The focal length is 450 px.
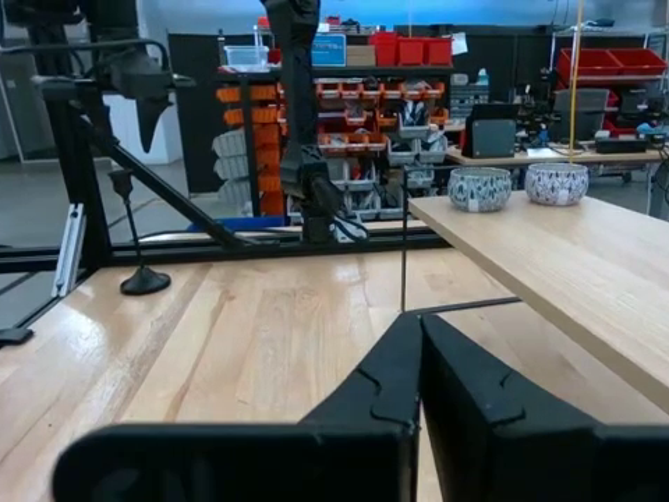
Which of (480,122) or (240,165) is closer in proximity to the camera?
(480,122)

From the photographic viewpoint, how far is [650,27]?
14.057 ft

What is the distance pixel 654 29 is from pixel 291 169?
207.41 inches

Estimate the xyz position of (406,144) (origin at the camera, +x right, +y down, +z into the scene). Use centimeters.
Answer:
(40.0, -58.7, 247.2)

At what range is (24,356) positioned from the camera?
52.7cm

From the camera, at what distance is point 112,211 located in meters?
0.801

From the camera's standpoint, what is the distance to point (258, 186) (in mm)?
2960

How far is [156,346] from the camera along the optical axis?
0.528m

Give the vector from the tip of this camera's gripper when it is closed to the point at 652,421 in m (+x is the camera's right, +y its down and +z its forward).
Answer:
(0.247, 0.124, 0.246)

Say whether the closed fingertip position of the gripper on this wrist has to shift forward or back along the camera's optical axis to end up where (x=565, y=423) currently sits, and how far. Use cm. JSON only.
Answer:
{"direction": "back", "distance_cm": 5.3}

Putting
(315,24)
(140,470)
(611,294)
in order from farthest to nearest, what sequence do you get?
1. (315,24)
2. (611,294)
3. (140,470)

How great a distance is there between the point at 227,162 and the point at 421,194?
133.5 centimetres

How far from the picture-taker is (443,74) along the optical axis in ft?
7.817

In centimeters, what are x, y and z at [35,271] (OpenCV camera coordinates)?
(-49.0, 3.3, 78.2)

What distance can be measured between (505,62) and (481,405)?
5739mm

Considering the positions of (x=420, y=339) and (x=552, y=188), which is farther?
(x=552, y=188)

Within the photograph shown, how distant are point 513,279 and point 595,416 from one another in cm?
17.9

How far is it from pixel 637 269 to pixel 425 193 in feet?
7.509

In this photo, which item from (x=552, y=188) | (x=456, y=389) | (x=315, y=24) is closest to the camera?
(x=456, y=389)

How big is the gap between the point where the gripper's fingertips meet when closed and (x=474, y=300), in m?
0.512

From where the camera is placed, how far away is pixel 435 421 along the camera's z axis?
0.083 meters

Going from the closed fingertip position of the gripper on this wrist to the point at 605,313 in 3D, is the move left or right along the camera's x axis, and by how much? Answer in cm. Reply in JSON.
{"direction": "right", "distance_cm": 12.8}

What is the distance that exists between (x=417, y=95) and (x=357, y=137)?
1.273 ft

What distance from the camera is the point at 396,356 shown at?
0.260ft

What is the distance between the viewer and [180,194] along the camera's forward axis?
30.07 inches

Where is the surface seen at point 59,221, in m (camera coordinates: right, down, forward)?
(-1.873, -0.204, 3.239)

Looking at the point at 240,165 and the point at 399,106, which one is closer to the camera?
the point at 399,106
